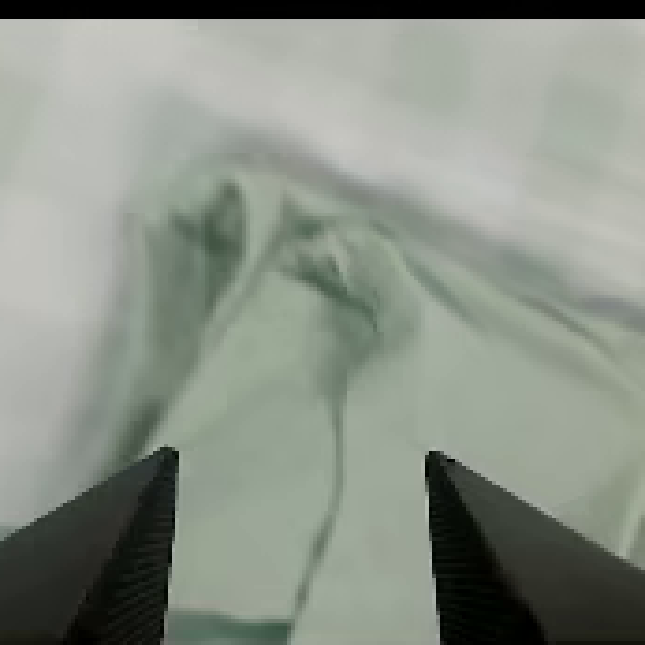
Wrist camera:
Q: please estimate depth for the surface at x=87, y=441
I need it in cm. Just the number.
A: 32.2
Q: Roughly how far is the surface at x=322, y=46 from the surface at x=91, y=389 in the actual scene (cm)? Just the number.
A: 15.6
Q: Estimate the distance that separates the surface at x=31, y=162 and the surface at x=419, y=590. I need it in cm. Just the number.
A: 23.1
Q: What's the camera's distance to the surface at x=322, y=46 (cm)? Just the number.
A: 34.5
